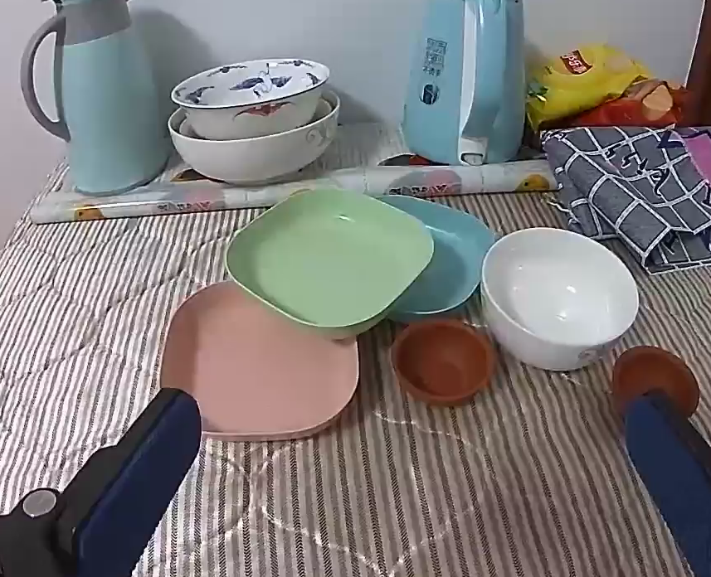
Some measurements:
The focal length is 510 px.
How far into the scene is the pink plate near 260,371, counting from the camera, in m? 0.374
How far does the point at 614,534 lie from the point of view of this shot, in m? 0.271
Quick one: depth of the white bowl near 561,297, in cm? 39.7
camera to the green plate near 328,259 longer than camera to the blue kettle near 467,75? No.
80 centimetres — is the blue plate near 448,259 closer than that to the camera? Yes.
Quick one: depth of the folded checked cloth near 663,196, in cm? 47.2
